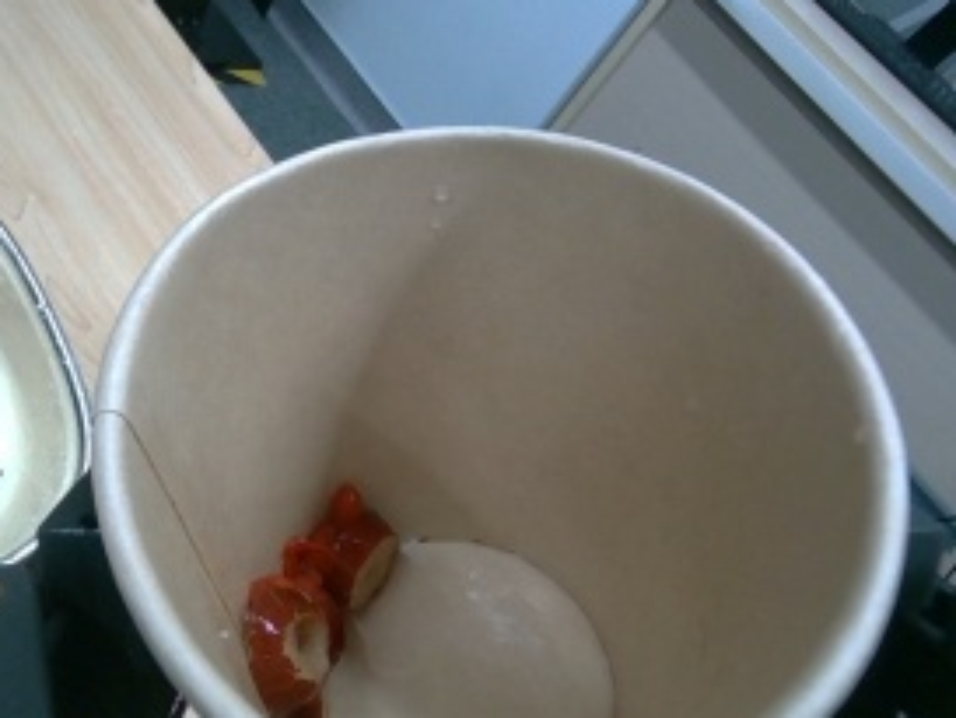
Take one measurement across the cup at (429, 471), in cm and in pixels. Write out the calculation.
Real size ~ 7.2 cm
Endpoints: (92, 471), (905, 471)
Size in the image = 905 - 92 = 813 px
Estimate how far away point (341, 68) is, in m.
1.762
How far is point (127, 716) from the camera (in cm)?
7.7
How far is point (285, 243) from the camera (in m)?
0.093
